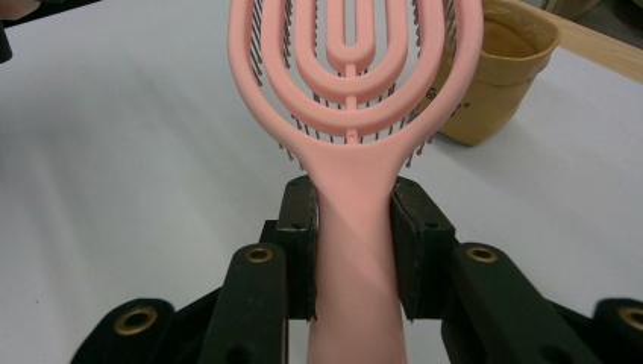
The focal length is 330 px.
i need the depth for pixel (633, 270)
roughly 193 millimetres
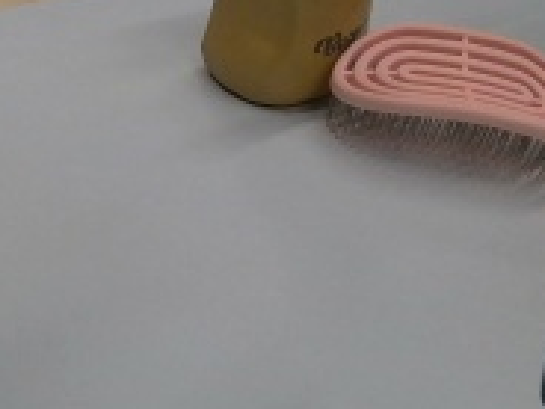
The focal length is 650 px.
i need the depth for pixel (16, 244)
roughly 221 millimetres
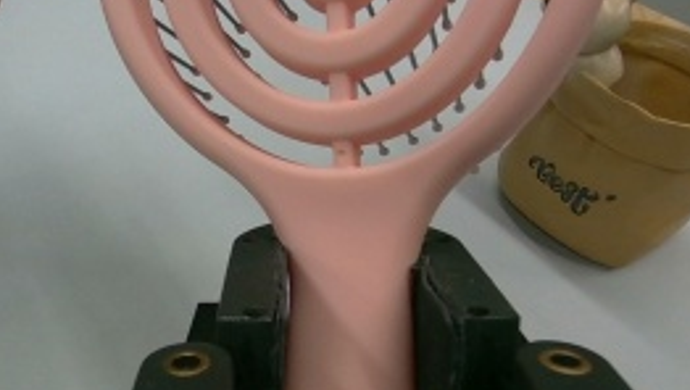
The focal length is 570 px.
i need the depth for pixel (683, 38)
roughly 252 millimetres
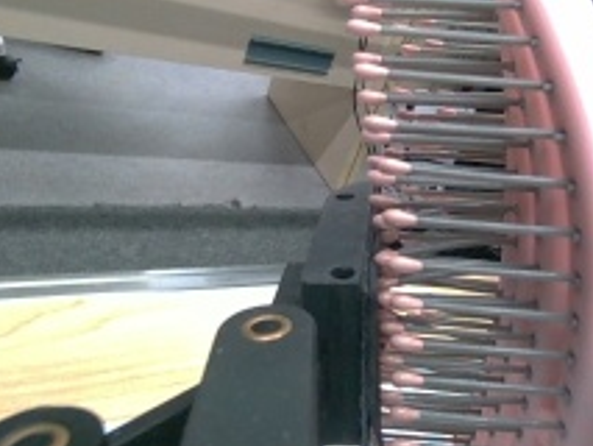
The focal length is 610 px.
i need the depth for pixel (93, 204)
roughly 1399 millimetres
